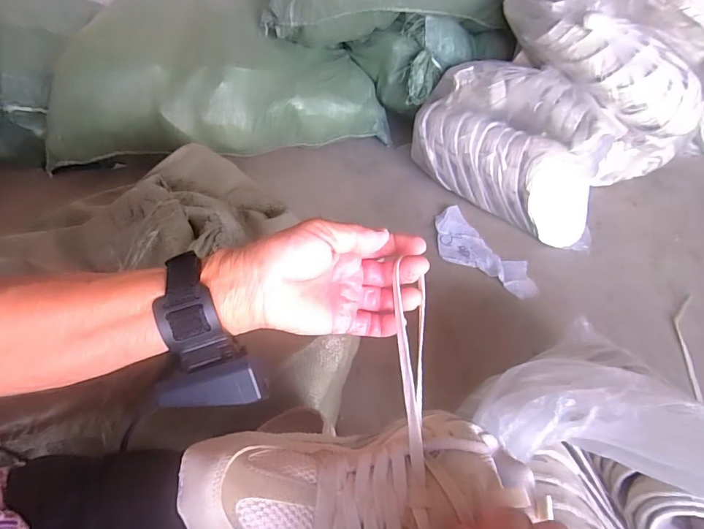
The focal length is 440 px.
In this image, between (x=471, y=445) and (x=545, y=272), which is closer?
(x=471, y=445)

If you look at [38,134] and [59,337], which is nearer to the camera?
[59,337]

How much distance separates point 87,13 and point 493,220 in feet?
4.606

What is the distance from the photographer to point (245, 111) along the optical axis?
1.145 m

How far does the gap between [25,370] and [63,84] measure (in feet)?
4.052

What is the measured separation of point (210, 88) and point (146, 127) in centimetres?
19.3

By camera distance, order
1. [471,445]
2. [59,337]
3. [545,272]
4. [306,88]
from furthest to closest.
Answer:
[306,88] > [545,272] > [471,445] > [59,337]

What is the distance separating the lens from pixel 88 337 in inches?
10.14

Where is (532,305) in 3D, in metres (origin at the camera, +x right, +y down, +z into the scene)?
(0.364, 0.082, 0.889)

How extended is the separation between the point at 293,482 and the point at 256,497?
2.4 centimetres

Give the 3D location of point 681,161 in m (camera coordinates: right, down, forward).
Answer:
(0.902, -0.283, 1.201)

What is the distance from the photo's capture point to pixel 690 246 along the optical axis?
981mm

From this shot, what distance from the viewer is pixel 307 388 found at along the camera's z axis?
600 mm

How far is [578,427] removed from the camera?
478 mm

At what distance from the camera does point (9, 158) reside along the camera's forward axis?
123.7 centimetres

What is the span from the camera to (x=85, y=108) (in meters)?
1.144

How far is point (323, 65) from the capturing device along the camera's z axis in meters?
1.282

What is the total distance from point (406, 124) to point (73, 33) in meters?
1.046

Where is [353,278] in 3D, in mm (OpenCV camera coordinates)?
(1, 10, 334)

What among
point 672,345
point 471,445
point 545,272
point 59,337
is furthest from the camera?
point 545,272

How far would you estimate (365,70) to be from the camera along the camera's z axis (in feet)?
4.193

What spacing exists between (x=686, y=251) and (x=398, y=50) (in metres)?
0.849

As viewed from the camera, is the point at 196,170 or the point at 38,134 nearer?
the point at 196,170
